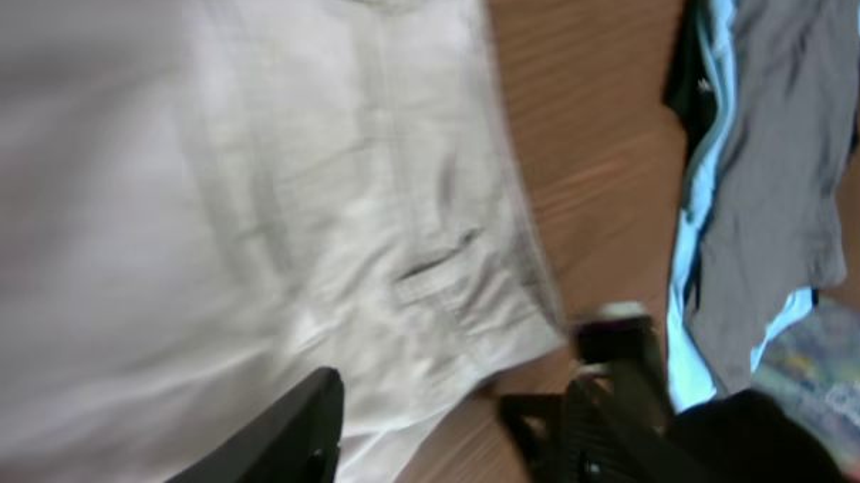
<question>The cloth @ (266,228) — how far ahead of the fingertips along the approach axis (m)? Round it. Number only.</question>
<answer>0.12</answer>
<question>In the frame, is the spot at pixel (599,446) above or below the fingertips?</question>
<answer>below</answer>
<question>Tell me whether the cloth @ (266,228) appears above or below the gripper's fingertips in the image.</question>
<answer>above</answer>
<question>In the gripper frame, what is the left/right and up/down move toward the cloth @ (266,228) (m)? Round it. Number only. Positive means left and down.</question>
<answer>(0.09, 0.02)</answer>
